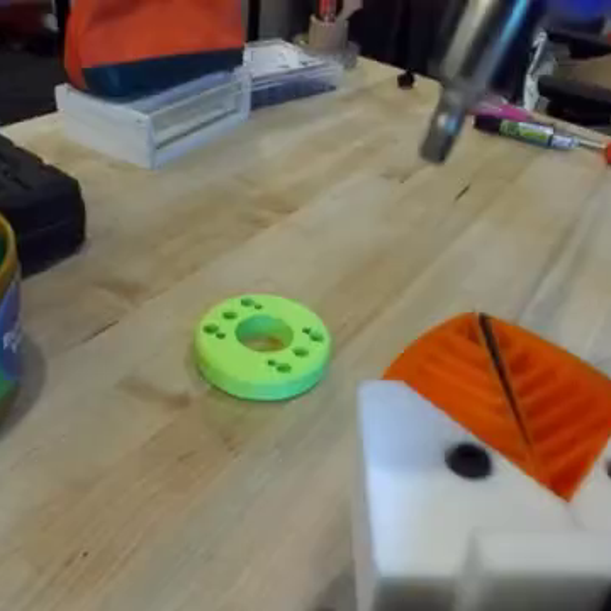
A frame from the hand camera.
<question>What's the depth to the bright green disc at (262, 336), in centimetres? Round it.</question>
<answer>42</answer>
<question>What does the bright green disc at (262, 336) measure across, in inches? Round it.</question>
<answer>3</answer>
